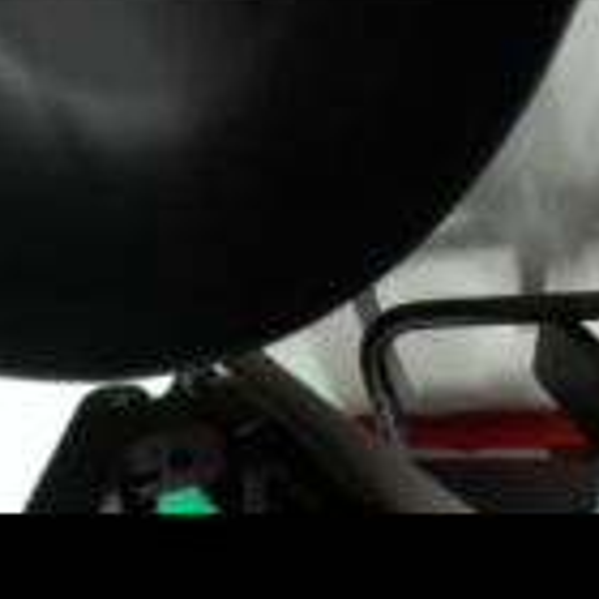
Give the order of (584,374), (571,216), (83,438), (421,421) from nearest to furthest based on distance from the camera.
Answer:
(83,438) < (584,374) < (571,216) < (421,421)

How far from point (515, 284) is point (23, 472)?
208 mm

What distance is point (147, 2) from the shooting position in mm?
125

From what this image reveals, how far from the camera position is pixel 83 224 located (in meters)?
0.144

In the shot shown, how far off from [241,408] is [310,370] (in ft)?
0.296

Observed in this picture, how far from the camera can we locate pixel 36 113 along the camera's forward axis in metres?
0.140

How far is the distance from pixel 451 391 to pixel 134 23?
0.156m

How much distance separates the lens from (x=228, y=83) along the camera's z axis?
135 millimetres

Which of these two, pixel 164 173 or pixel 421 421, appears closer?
pixel 164 173

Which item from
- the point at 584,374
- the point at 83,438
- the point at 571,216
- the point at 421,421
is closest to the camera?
the point at 83,438

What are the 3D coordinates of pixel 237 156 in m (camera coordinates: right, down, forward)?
(-0.017, -0.040, 0.140)

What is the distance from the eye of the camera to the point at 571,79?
131 mm

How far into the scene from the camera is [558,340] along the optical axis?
13.7cm

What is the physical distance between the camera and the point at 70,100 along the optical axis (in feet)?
0.456

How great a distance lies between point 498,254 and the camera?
0.160 m

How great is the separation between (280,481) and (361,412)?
0.369 ft

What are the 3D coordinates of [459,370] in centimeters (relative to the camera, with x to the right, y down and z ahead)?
(5.7, 2.5, 18.6)

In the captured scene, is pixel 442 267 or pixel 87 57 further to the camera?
pixel 442 267

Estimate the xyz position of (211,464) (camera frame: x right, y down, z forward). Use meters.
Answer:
(-0.017, 0.032, 0.105)

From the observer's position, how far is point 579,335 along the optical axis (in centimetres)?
13.0

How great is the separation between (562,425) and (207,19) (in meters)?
0.181

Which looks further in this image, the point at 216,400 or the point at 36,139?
the point at 36,139

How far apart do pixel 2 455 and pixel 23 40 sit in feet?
0.545
